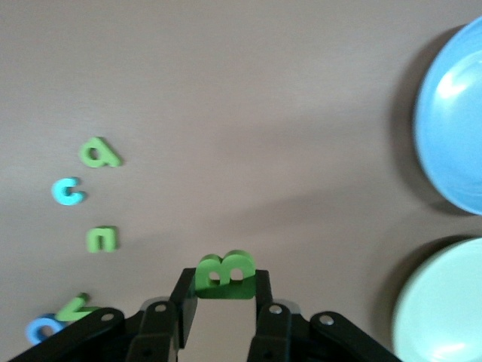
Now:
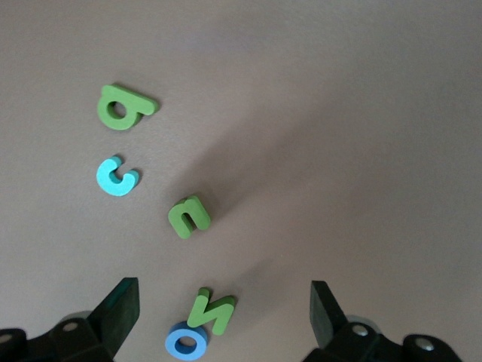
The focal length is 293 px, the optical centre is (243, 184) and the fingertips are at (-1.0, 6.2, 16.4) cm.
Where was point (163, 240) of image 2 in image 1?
[74, 246]
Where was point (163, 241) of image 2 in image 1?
[74, 247]
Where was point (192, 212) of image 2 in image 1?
[105, 237]
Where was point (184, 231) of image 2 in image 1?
[92, 247]
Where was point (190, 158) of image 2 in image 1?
[123, 203]
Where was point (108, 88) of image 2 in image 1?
[95, 140]
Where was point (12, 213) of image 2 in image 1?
out of view
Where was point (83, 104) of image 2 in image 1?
[72, 139]
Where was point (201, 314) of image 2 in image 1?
[70, 312]
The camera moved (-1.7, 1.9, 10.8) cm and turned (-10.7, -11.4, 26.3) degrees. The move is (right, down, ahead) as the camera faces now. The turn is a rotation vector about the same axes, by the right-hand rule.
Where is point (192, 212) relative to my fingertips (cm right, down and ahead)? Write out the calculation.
Same point in image 1: (105, 237)
Lens distortion: small
With the camera's turn undone = (105, 237) rotated by (10.7, 11.4, -26.3) degrees = (194, 220)
Disparity in y = 220 - 212 = 8 px, too small to triangulate
Estimated depth ~ 19.5 cm
Right of the camera = (x - centre x) * depth / focal length = (192 - 243) * 19.5 / 293 = -3.4 cm
Down from the camera = (y - centre y) * depth / focal length = (212 - 184) * 19.5 / 293 = 1.9 cm
From the fingertips = (right, down, depth) - fingertips = (-3.4, 1.9, 19.5) - (-1.0, 6.2, 16.4) = (-2.4, -4.3, 3.1) cm
If I closed now, would that point be between the fingertips? no
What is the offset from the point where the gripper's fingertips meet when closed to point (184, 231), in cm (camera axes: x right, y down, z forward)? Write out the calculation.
Same point in image 1: (92, 247)
Lens distortion: small
With the camera's turn undone = (92, 247) rotated by (10.7, 11.4, -26.3) degrees = (189, 232)
Disparity in x = 189 - 184 = 5 px, too small to triangulate
Estimated depth ~ 20.0 cm
Right of the camera = (x - centre x) * depth / focal length = (184 - 243) * 20.0 / 293 = -4.0 cm
Down from the camera = (y - centre y) * depth / focal length = (231 - 184) * 20.0 / 293 = 3.2 cm
From the fingertips = (right, down, depth) - fingertips = (-4.0, 3.2, 20.0) - (-1.0, 6.2, 16.4) = (-3.0, -3.0, 3.6) cm
If I closed now, would that point be between the fingertips? no
